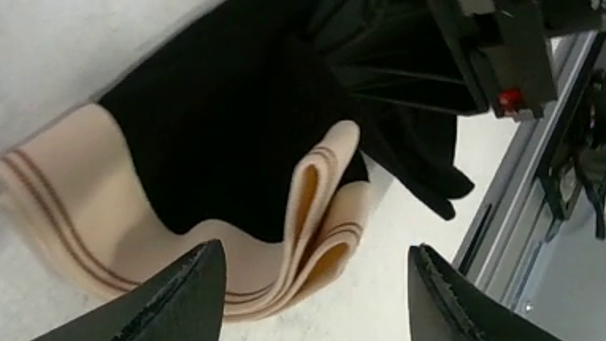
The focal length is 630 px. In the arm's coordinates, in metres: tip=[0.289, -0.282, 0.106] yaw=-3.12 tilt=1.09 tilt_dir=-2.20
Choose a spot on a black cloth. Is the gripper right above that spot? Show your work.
Black cloth: pixel (233, 105)
Going straight down, the gripper lands at: (136, 218)
Error right in the picture ≈ 0.036 m
Error up in the picture ≈ 0.037 m
Picture right, in the arm's axes = (cos(yaw), sin(yaw)) = (cos(-3.12), sin(-3.12)) = (-1.000, -0.022)
Picture up, in the arm's axes = (-sin(yaw), cos(yaw)) = (0.022, -1.000)
Move = error right × picture right + error up × picture up = 0.036 × (-1.000, -0.022) + 0.037 × (0.022, -1.000) = (-0.035, -0.038) m
Goal = tip + move = (0.289, -0.282) + (-0.035, -0.038) = (0.254, -0.320) m
Distance to move = √((-0.035)² + (-0.038)²) = 0.052 m
Lined up (within 0.02 m)? 0.052 ≥ 0.02, so no
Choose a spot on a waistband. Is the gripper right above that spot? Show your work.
Waistband: pixel (75, 211)
Going straight down, the gripper lands at: (136, 218)
Error right in the picture ≈ -0.022 m
Error up in the picture ≈ 0.004 m
Picture right, in the arm's axes = (cos(yaw), sin(yaw)) = (cos(-3.12), sin(-3.12)) = (-1.000, -0.022)
Picture up, in the arm's axes = (-sin(yaw), cos(yaw)) = (0.022, -1.000)
Move = error right × picture right + error up × picture up = -0.022 × (-1.000, -0.022) + 0.004 × (0.022, -1.000) = (0.022, -0.004) m
Goal = tip + move = (0.289, -0.282) + (0.022, -0.004) = (0.311, -0.286) m
Distance to move = √(0.022² + (-0.004)²) = 0.022 m
Lined up (within 0.02 m)? 0.022 ≥ 0.02, so no
